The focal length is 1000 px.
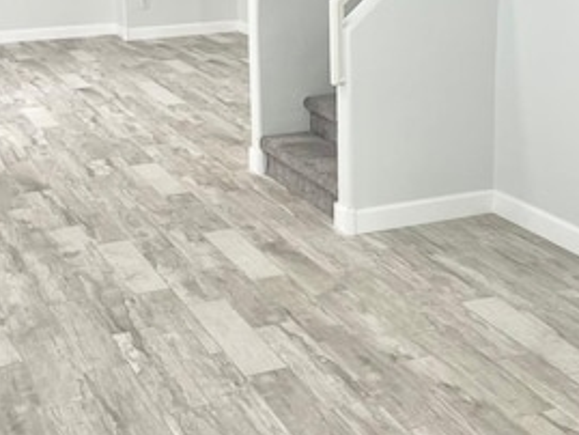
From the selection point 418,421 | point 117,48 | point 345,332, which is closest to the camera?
point 418,421

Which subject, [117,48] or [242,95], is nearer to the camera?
[242,95]

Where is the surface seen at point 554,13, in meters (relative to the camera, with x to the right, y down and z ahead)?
(1.07, -0.82, 3.99)

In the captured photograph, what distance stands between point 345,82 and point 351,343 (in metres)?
1.24

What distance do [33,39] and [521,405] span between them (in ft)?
24.0

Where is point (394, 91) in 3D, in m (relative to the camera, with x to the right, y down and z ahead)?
(0.45, -0.54, 4.25)

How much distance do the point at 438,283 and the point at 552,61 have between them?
3.42ft

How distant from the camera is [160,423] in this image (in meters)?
2.93

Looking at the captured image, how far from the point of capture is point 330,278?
391cm

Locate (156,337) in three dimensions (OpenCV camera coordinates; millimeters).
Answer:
(-453, 400, 3458)

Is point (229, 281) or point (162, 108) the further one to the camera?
point (162, 108)

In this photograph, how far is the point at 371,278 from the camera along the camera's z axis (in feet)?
12.8

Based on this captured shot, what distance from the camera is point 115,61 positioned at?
830cm

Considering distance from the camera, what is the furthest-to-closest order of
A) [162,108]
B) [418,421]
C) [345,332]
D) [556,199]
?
[162,108], [556,199], [345,332], [418,421]

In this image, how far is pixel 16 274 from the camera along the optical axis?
13.1 feet

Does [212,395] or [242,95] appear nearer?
[212,395]

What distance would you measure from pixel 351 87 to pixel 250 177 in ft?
3.90

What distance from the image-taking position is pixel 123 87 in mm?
7357

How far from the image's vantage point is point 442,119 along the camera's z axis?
4365 millimetres

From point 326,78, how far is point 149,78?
2642 millimetres

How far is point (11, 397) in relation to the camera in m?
3.07

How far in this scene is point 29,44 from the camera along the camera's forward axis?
9102mm

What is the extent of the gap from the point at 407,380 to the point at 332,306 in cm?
59
